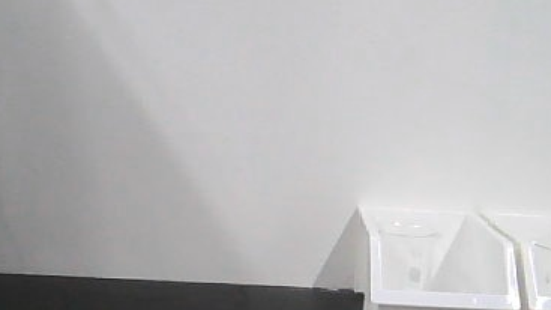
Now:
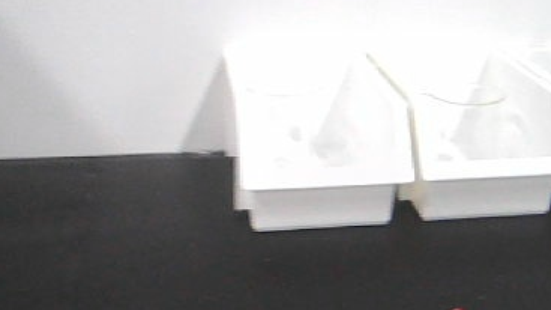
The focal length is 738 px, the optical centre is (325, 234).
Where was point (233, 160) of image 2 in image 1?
[359, 294]
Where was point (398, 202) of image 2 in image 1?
out of view
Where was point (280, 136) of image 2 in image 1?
[401, 275]
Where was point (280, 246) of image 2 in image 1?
out of view
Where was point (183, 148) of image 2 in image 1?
[317, 284]
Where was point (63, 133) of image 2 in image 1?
[219, 263]
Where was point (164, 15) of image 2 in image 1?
[313, 173]
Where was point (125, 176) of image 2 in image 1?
[267, 300]
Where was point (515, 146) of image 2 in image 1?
out of view
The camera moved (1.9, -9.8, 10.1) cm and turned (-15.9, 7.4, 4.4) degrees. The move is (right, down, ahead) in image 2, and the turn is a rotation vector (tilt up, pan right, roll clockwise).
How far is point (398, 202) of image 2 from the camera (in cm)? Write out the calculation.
Match in image 1: out of view, so can't triangulate
Depth ≈ 73.4 cm
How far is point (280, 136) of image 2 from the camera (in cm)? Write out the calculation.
Match in image 1: (401, 275)
Lens distortion: small
Without the rotation = (401, 275) rotated by (15.9, -7.4, -4.4) degrees = (301, 65)
Disparity in y = 65 − 136 = -71 px
Pixels from centre = 65 − 234 = -169 px
Depth = (focal length × move down − pixels from centre × move ahead) ÷ disparity = (738 × (-9.8) − (-169) × 10.1) ÷ (-71) = (-7232.4 − (-1706.9)) ÷ (-71) = -5525.5 ÷ (-71) = 77.8 cm
